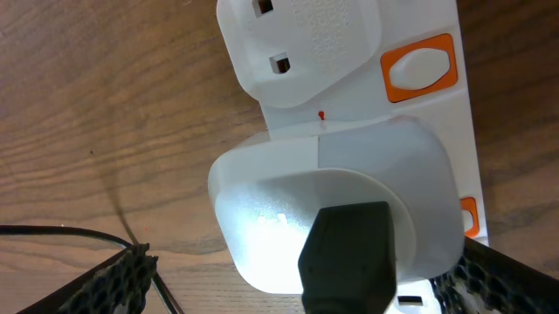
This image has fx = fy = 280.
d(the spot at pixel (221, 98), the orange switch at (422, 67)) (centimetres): 8.7
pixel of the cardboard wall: Cardboard wall not found.
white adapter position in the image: (279, 192)
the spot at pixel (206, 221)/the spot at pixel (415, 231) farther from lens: spot at pixel (206, 221)
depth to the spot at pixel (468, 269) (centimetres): 7.5
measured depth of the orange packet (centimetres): Not in frame.
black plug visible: Yes.
